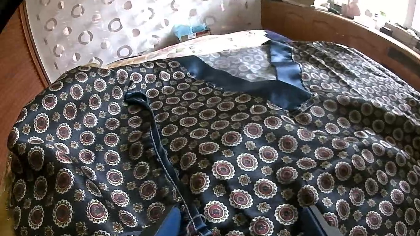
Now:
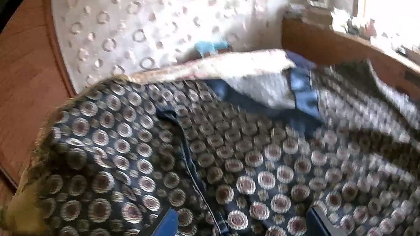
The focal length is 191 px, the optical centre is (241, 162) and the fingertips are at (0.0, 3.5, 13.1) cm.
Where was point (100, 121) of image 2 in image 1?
[63, 113]
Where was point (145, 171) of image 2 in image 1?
[112, 162]
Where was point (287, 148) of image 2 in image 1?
[269, 125]
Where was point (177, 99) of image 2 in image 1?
[146, 80]
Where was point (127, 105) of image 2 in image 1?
[92, 93]
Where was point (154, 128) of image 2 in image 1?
[122, 114]
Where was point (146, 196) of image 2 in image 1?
[114, 191]
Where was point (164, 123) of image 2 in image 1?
[133, 108]
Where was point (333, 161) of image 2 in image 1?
[322, 138]
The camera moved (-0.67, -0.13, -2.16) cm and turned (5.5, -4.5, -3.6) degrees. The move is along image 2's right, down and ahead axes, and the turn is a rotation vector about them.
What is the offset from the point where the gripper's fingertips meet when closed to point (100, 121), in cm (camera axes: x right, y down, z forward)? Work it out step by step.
Same point in image 1: (63, 113)
Lens distortion: too large to triangulate
Estimated depth ≈ 13.8 cm
Right of the camera ≈ -13.0 cm
Down from the camera ≈ -3.8 cm
From the fingertips = (right, down, depth) - fingertips = (-13.0, -3.8, 13.8) - (0.0, 3.5, 13.1) = (-13.0, -7.3, 0.7) cm
Is that point where the fingertips would close? no
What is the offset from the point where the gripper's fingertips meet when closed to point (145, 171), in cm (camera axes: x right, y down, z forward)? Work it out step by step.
Same point in image 1: (112, 162)
Lens distortion: too large to triangulate
Estimated depth ≈ 16.2 cm
Right of the camera ≈ -9.0 cm
Down from the camera ≈ 0.8 cm
From the fingertips = (right, down, depth) - fingertips = (-9.0, 0.8, 16.2) - (0.0, 3.5, 13.1) = (-9.0, -2.7, 3.1) cm
Is that point where the fingertips would close? no
